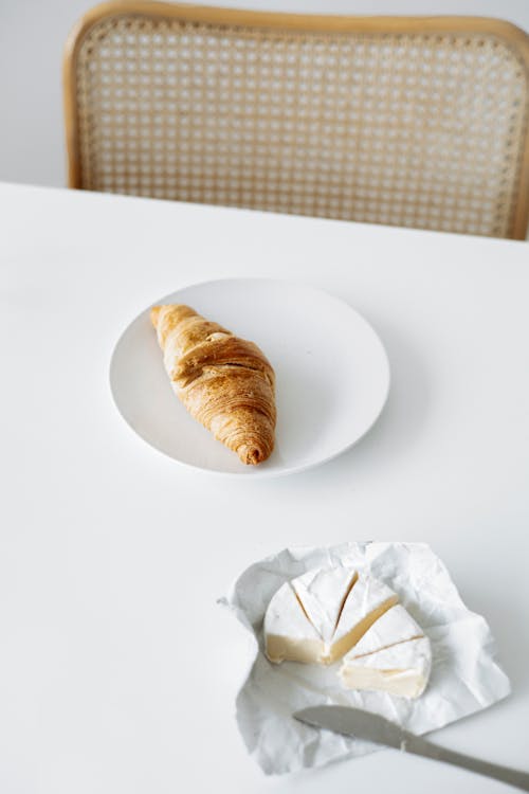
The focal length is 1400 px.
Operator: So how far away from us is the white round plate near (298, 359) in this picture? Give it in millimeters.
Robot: 1185
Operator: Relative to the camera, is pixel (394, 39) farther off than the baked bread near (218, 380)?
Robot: yes
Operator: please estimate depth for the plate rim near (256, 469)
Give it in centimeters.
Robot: 106.4
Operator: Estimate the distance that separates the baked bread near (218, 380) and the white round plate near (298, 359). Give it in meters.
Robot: 0.110
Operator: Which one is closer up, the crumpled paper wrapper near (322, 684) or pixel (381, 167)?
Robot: crumpled paper wrapper near (322, 684)
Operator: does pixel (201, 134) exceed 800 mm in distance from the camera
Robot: yes
